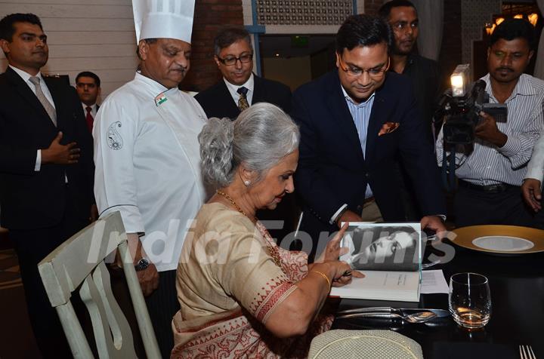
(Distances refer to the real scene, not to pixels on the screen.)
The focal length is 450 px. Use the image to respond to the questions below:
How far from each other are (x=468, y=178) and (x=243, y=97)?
1.33m

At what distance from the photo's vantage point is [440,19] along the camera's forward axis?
5.32m

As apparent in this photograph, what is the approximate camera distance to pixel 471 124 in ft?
5.56

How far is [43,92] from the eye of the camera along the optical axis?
2.50m

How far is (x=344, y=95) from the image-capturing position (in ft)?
6.27

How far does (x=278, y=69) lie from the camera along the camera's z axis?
10.6 meters

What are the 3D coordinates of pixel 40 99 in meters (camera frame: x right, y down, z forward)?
(-1.27, -0.44, 2.47)

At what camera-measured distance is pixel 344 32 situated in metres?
1.69

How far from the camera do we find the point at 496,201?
205 cm

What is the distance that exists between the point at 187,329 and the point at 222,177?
16.5 inches

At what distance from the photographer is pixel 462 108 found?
1.68 meters

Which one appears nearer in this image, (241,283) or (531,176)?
(241,283)

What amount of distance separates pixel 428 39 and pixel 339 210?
421cm

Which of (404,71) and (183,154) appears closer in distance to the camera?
(183,154)

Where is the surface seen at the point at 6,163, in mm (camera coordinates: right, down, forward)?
(-1340, -82, 2264)

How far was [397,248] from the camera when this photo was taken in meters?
1.29

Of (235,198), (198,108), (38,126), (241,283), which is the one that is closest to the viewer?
(241,283)

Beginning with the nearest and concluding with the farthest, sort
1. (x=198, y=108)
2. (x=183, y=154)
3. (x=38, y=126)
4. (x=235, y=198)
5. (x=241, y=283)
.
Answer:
(x=241, y=283) → (x=235, y=198) → (x=183, y=154) → (x=198, y=108) → (x=38, y=126)

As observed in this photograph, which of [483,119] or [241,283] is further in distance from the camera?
[483,119]

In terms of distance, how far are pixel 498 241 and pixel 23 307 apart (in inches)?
127

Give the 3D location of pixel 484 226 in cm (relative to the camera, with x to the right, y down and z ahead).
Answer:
(74, 16, 157)

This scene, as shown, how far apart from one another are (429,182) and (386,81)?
48 centimetres

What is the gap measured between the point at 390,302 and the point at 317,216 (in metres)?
0.83
